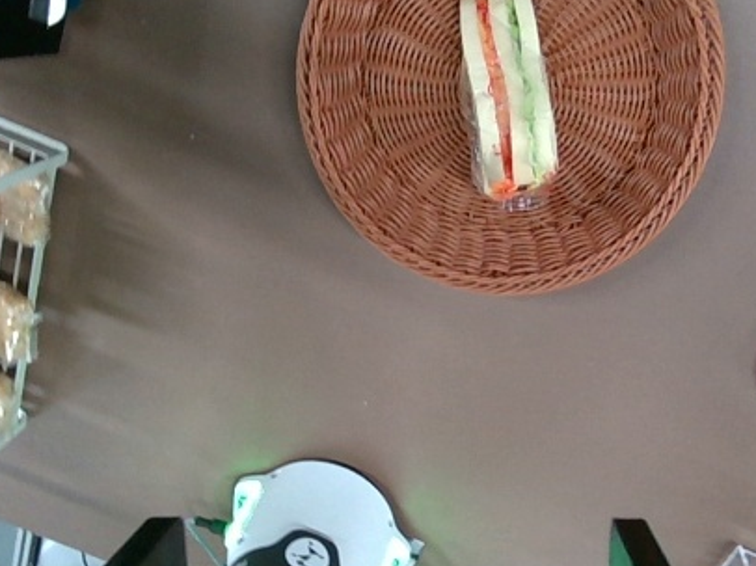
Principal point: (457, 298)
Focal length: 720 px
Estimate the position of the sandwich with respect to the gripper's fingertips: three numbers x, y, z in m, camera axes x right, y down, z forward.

(0.045, -0.177, 0.295)

